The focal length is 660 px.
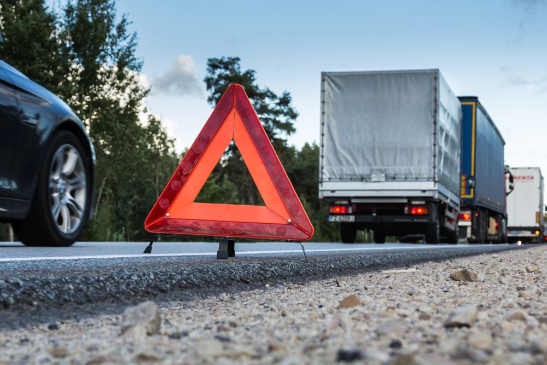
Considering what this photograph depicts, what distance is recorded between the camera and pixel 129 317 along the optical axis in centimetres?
238

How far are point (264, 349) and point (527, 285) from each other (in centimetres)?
272

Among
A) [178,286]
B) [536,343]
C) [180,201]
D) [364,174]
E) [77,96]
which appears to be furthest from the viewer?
[77,96]

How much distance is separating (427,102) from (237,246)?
306 inches

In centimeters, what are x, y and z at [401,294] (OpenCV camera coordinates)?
(67, 59, 351)

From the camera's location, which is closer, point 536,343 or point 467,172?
point 536,343

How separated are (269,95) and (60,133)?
3629 cm

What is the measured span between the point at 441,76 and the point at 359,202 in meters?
3.43

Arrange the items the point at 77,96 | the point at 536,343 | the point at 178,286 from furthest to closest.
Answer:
the point at 77,96, the point at 178,286, the point at 536,343

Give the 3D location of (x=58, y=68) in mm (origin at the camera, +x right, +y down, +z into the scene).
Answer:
(-8073, -4278, 25000)

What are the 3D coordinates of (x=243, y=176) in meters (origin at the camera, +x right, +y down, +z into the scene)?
(-1.89, -0.37, 41.28)

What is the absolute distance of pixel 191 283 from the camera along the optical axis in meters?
3.65

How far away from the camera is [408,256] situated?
716 centimetres

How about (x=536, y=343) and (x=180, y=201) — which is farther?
(x=180, y=201)

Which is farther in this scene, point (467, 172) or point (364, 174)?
point (467, 172)

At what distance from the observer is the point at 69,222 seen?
233 inches

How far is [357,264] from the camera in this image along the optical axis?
5.75 m

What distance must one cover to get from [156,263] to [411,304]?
1.78 m

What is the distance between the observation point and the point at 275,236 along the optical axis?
4.64m

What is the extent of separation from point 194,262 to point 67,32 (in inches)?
906

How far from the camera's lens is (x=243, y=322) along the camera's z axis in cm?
254

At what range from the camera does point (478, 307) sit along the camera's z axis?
2.85 meters

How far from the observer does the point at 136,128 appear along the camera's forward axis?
27125mm
